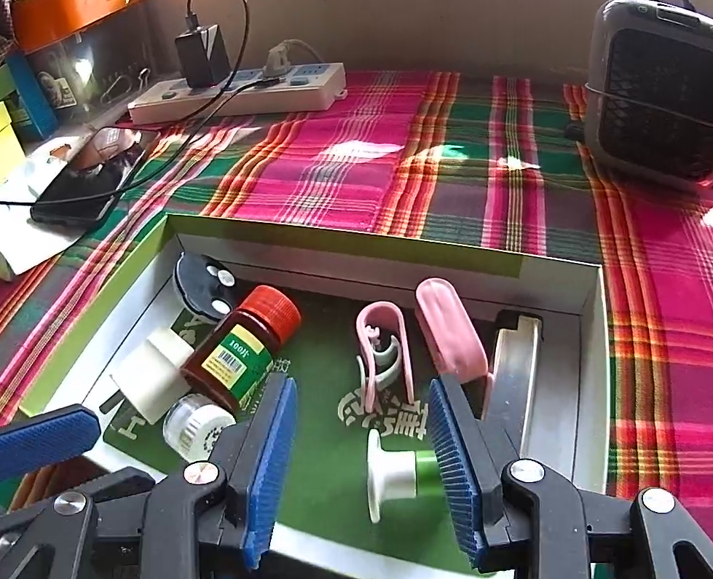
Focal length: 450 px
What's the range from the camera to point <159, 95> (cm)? 46.2 cm
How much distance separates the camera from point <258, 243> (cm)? 24.1 cm
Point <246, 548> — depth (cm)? 6.7 cm
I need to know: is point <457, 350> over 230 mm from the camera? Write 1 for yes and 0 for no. 0
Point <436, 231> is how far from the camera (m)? 0.267 m
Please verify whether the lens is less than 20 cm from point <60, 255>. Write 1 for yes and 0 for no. 0
